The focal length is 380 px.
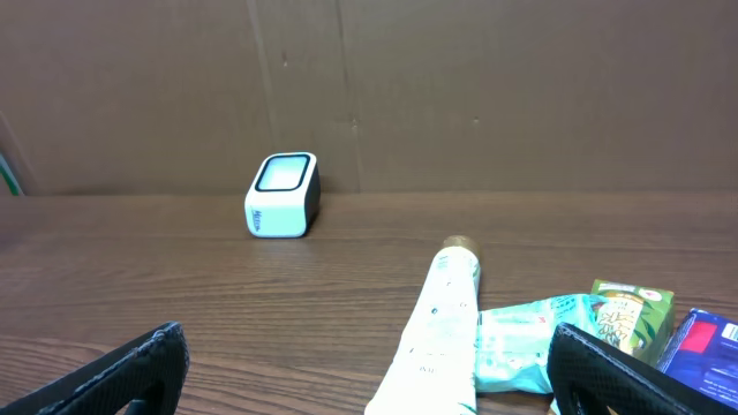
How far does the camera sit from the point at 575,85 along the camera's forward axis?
0.517 metres

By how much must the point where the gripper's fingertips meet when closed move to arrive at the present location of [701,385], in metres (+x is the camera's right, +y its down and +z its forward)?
(0.192, 0.068, 0.117)

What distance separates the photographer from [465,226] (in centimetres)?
51.2

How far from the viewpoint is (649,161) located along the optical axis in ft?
1.761

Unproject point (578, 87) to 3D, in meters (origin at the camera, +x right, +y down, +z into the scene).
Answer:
(0.296, -0.165, 0.517)

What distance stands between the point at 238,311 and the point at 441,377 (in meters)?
0.234

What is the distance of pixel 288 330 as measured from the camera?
36.5cm

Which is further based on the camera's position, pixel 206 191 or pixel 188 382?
pixel 206 191

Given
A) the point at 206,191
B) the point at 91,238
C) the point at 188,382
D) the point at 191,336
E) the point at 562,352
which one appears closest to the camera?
the point at 562,352

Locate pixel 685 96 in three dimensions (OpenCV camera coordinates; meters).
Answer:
(0.426, -0.146, 0.493)

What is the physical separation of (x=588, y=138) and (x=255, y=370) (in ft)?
1.746

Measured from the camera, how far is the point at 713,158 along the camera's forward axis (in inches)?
20.33

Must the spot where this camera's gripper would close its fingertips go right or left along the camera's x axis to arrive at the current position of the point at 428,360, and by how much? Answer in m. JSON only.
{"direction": "right", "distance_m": 0.046}

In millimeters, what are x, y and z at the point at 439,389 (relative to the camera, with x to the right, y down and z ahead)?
(51, 125, 253)

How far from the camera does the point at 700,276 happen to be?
37.3cm

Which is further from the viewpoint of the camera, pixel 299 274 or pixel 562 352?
pixel 299 274

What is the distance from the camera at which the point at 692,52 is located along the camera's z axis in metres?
0.472

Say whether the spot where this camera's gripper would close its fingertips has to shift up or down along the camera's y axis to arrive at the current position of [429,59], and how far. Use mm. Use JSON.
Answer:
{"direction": "up", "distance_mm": 249}

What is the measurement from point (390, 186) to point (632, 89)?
0.372m

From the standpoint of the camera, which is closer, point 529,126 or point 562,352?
point 562,352

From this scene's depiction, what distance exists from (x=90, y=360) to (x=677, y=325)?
1.756ft

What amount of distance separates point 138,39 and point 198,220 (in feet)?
1.094

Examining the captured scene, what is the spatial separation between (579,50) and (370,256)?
0.392 m

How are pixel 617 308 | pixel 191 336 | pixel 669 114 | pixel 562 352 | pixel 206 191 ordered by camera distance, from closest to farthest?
pixel 562 352 < pixel 617 308 < pixel 191 336 < pixel 669 114 < pixel 206 191

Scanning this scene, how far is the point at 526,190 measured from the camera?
1.953ft

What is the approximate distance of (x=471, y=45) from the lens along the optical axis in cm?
52.5

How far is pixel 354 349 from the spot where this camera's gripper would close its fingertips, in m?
0.258
